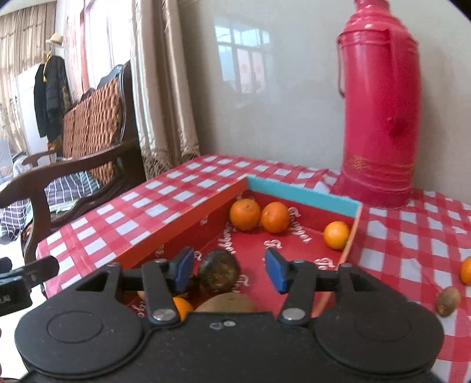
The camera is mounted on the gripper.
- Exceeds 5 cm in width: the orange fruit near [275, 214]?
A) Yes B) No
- B
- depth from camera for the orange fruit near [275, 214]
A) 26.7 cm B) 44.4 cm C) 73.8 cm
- A
